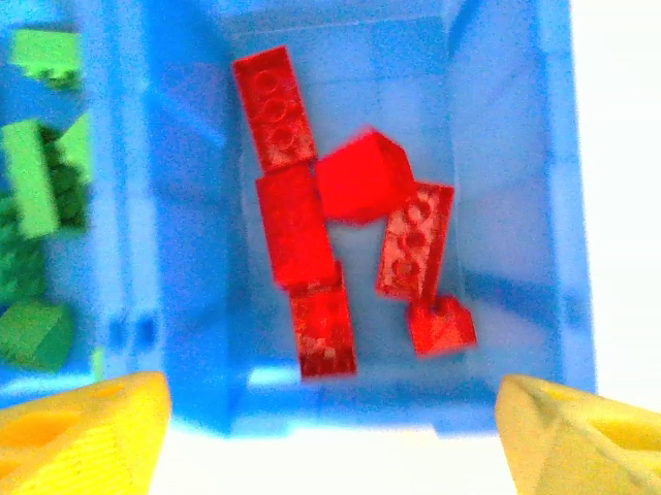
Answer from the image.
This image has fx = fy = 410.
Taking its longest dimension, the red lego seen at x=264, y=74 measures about 65 mm.
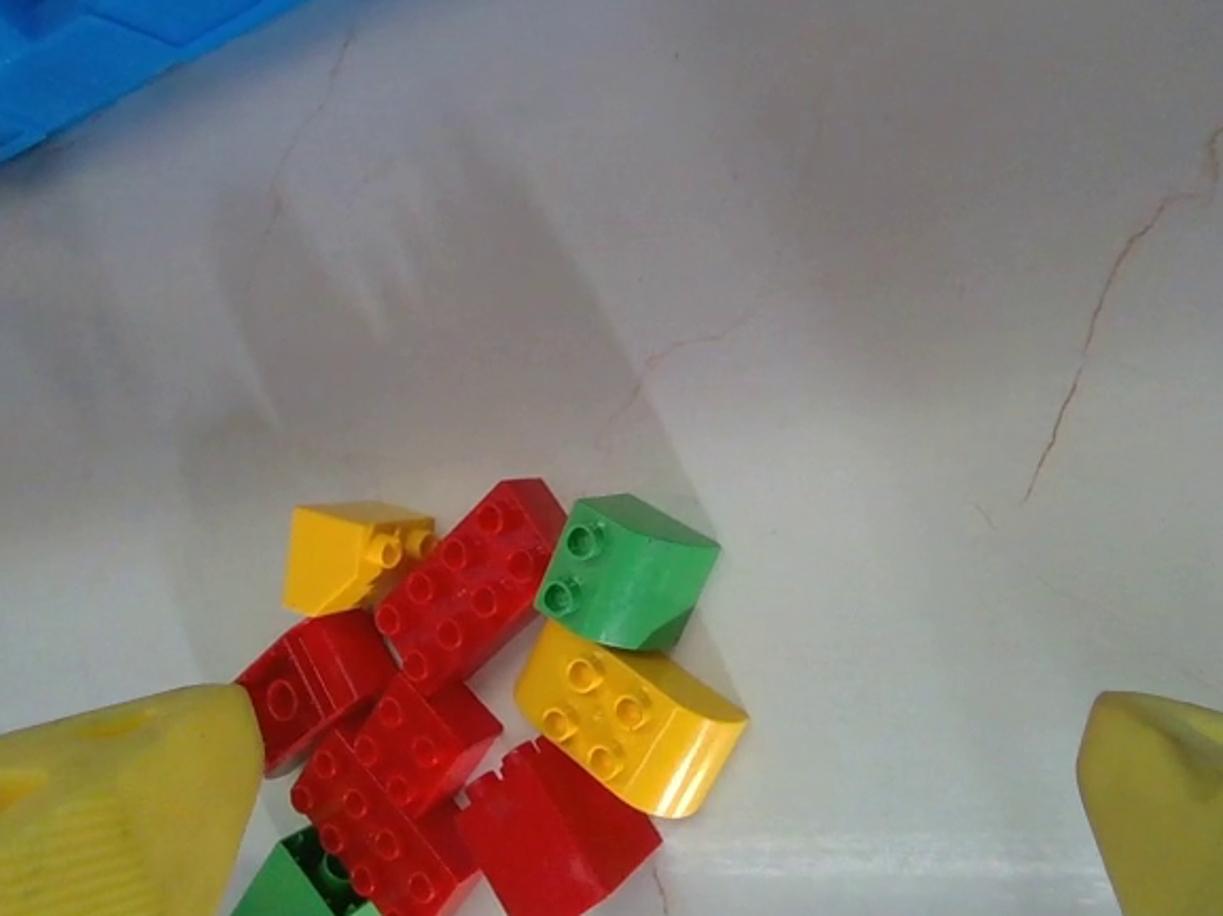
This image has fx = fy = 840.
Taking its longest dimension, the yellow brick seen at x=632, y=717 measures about 58 mm.
